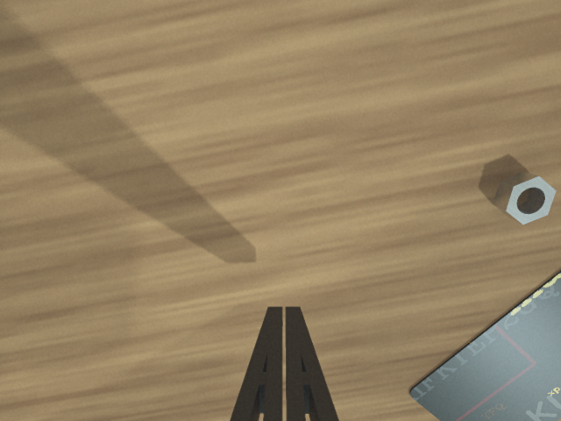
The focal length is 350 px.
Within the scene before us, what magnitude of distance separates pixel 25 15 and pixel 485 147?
132 millimetres

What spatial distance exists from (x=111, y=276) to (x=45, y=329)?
0.106 feet

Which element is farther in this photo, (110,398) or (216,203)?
(110,398)

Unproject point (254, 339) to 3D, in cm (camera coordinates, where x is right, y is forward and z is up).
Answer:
(-0.9, 12.4, -4.5)

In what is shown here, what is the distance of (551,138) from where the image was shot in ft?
0.341

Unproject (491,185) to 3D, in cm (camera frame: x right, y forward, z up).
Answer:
(6.5, 10.8, 0.8)

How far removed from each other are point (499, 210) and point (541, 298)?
0.037 meters

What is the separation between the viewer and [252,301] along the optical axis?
11.9cm

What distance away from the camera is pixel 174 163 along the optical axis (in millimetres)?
104

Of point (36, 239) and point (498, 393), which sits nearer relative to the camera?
point (36, 239)

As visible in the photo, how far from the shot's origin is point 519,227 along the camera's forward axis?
4.43 inches

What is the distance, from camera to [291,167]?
0.345ft

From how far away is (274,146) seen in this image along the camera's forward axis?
0.339 ft

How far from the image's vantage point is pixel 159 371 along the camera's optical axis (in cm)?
12.7

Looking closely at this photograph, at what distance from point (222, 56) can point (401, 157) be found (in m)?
0.059

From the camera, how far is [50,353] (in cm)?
12.4

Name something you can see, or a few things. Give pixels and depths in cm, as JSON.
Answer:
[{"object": "card", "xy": [504, 367], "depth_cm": 12.8}, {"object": "nut", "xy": [533, 202], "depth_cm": 10.7}]
